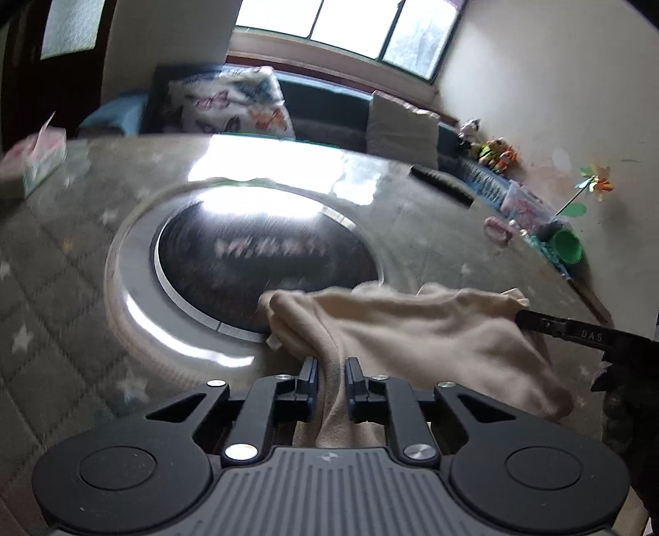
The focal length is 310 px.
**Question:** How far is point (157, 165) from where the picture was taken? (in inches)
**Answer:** ~14.0 in.

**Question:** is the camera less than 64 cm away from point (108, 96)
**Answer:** No.

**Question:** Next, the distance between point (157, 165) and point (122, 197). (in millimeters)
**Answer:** ~101 mm.

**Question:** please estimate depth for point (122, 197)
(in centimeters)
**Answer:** ~28.2 cm.

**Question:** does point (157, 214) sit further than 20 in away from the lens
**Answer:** No.

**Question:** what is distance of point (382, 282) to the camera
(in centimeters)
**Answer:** ~30.9 cm.

